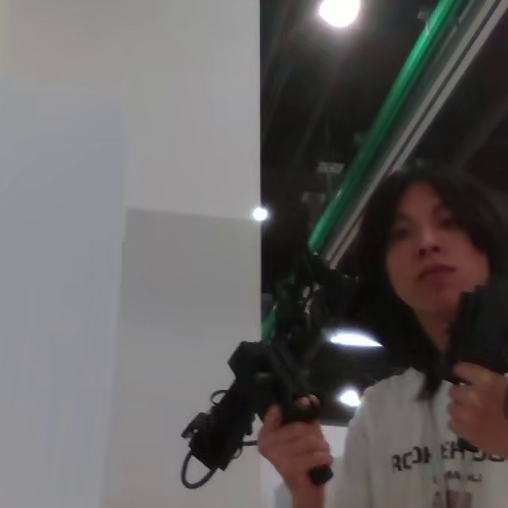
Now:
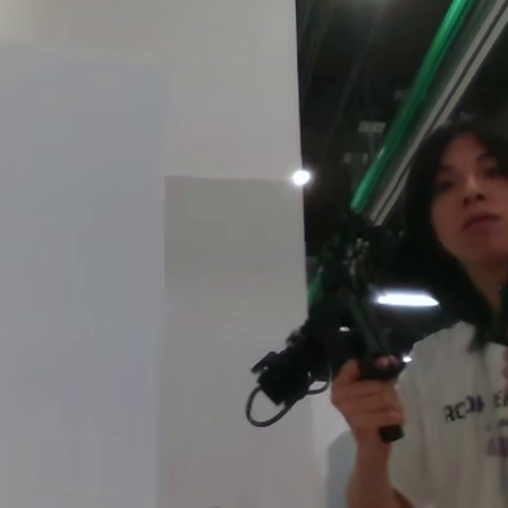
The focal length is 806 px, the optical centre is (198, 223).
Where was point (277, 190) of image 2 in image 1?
[236, 228]
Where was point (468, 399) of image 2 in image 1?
[416, 450]
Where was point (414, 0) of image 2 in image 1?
[375, 47]
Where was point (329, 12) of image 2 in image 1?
[292, 54]
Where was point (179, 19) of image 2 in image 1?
[144, 54]
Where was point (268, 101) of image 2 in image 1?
[230, 139]
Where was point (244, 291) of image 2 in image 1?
[200, 329]
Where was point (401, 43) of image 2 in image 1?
[361, 87]
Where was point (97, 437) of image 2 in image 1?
[42, 481]
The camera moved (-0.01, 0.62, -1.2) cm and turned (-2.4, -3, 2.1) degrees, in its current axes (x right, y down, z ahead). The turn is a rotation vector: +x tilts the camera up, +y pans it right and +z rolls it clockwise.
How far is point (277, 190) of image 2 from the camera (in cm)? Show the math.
In image 1: (236, 228)
Lens distortion: small
Corrected for the turn = (236, 228) rotated by (2.4, 3, -2.1) degrees = (278, 192)
Disparity in y = 192 - 190 = 2 px, too small to triangulate
Depth ≈ 186.3 cm
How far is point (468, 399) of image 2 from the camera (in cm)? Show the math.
In image 1: (416, 450)
Lens distortion: small
Corrected for the turn = (416, 450) rotated by (2.4, 3, -2.1) degrees = (467, 408)
Disparity in y = 408 - 399 = 9 px, too small to triangulate
Depth ≈ 116.6 cm
